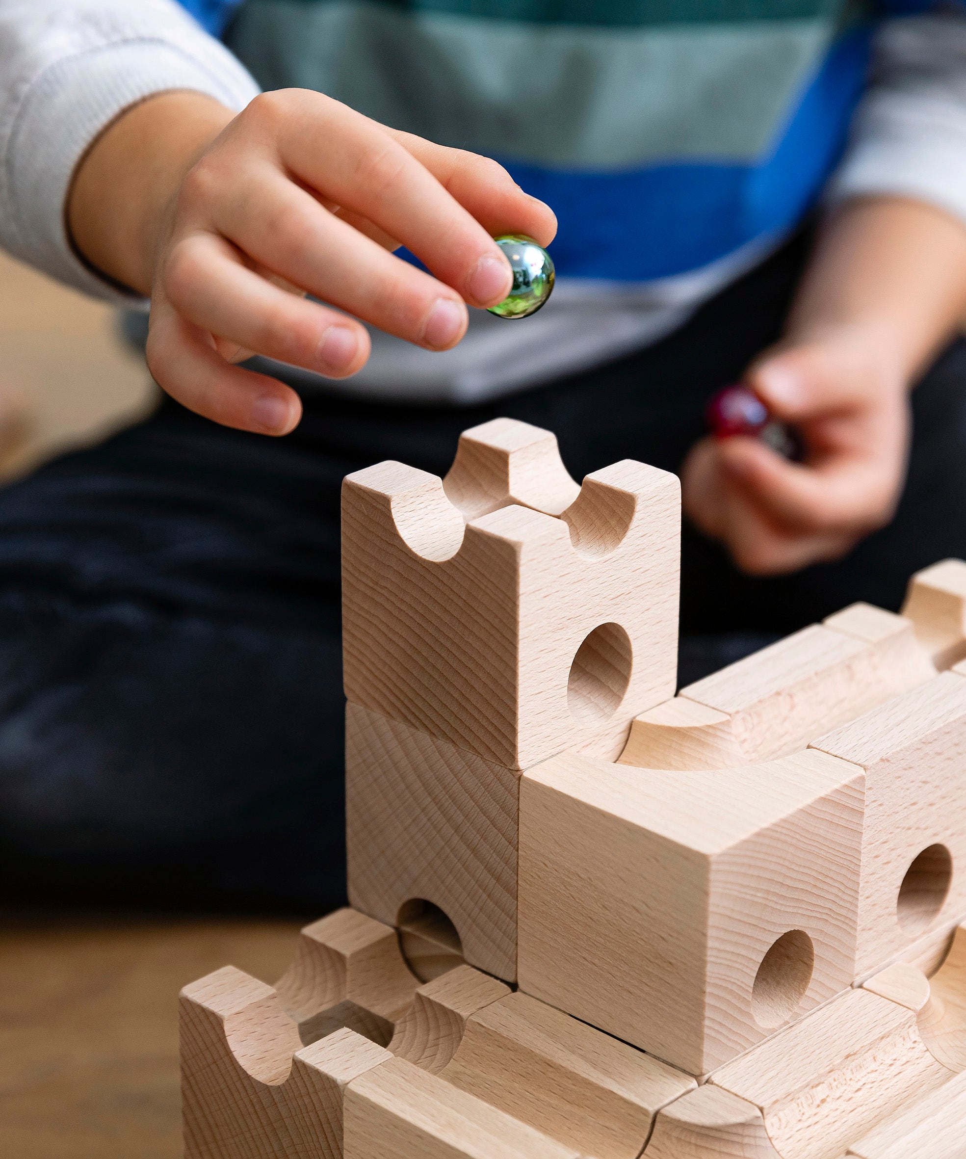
If I'm looking through this camera, how far away is the cube-shaped wooden block located at [689, 898]? Measure in mm. 412mm.
If I'm looking through this camera, how far away is the wooden marble run block located at [509, 600]? Measure in mm. 421mm.
